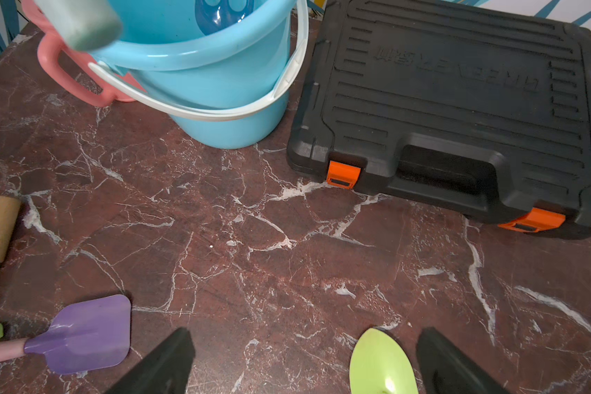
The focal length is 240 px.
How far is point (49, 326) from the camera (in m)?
0.283
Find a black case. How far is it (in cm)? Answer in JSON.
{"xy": [452, 98], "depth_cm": 28.2}
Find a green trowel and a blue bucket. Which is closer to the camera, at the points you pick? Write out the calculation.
Green trowel: pixel (383, 384), depth ~ 26.4 cm
Blue bucket: pixel (211, 79), depth ~ 20.3 cm
Depths: 20.3 < 26.4
Answer: blue bucket
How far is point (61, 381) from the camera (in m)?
0.268
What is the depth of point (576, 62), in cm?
29.9
